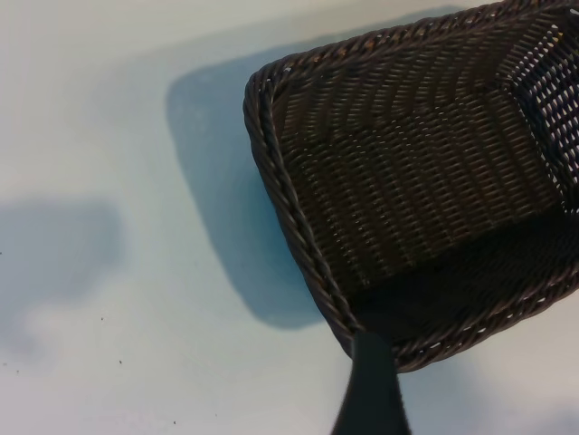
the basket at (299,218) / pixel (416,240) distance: 138 millimetres
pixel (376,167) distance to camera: 389 millimetres
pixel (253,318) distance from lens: 342 millimetres
